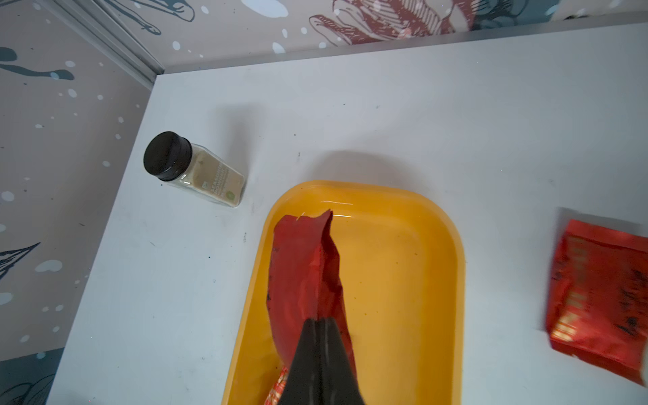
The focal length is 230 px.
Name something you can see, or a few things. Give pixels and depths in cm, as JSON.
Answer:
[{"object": "spice jar", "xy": [196, 171], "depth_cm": 22.3}, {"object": "red foil tea bag", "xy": [304, 266], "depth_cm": 9.8}]

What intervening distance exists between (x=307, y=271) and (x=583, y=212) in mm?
272

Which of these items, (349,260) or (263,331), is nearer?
(263,331)

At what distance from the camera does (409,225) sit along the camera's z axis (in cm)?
22.8

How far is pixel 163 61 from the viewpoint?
1.411ft

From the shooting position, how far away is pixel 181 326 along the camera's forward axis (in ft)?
0.892

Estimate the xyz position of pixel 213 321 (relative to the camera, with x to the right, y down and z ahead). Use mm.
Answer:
(-124, 134, 264)

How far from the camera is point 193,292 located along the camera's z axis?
280 mm

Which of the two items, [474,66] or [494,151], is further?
[474,66]

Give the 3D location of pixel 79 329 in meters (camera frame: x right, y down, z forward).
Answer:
(-0.324, 0.166, 0.305)

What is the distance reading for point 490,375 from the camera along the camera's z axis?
193mm

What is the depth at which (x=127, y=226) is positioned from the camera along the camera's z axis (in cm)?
33.3

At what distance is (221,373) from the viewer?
0.246 metres

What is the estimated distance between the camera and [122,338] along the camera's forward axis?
0.287 m

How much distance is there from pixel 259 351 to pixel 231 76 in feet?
1.190

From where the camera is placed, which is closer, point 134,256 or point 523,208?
point 523,208

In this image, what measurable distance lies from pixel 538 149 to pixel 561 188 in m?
0.042

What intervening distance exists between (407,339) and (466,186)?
0.505 ft
